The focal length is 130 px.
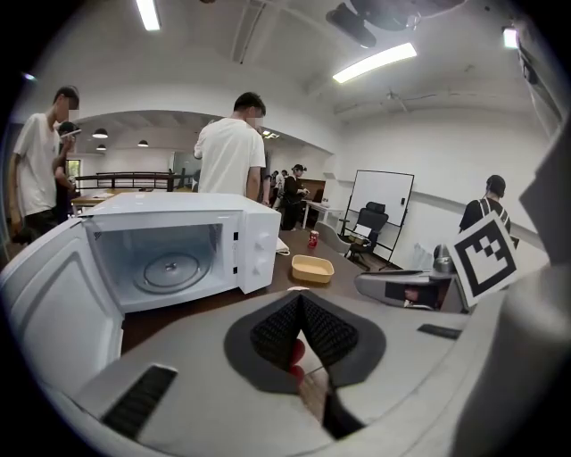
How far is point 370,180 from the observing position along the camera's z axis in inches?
90.15

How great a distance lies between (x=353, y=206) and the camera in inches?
104.01

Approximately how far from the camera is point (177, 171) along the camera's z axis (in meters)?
3.449

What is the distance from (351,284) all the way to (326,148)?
10.089 ft

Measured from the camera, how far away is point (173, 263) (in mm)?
328

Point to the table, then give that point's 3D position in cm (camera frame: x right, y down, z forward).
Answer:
(349, 284), at (23.5, 24.0, 49.9)

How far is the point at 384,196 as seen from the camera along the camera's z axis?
2.062 m

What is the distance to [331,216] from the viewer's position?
2903 millimetres

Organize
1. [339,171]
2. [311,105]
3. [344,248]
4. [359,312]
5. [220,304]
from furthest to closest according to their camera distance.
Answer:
[339,171] > [311,105] > [344,248] > [220,304] > [359,312]

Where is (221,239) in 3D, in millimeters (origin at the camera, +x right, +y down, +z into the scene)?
(-167, 34, 300)

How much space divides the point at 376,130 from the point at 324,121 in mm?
1125

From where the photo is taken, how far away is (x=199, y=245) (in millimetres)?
452

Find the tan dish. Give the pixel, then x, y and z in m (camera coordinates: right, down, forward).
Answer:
[312, 267], at (0.091, 0.180, 0.562)

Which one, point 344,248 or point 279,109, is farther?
point 279,109

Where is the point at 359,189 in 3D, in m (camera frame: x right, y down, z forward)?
(1.382, -0.728, 2.505)

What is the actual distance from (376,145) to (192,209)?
10.205ft

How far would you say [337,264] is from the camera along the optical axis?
637 millimetres

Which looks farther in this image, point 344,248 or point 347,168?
point 347,168

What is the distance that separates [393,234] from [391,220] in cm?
25.8
